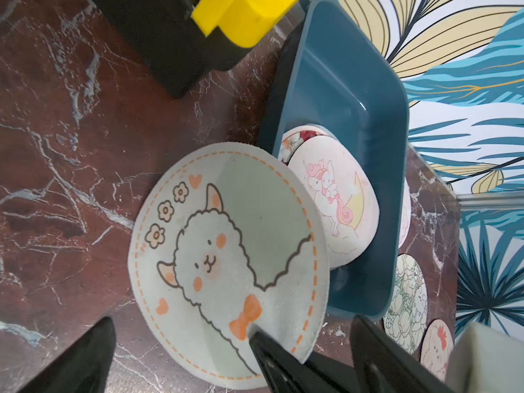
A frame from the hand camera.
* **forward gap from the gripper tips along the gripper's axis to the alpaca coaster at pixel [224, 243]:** 7.9 centimetres
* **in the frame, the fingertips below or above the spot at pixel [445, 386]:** above
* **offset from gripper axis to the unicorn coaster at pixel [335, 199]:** 15.0 centimetres to the right and 8.0 centimetres down
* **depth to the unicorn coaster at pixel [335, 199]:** 34.6 centimetres
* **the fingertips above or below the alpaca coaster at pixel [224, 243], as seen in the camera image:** below
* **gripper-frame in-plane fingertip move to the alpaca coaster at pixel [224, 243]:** 0.6 centimetres to the left and 2.6 centimetres down
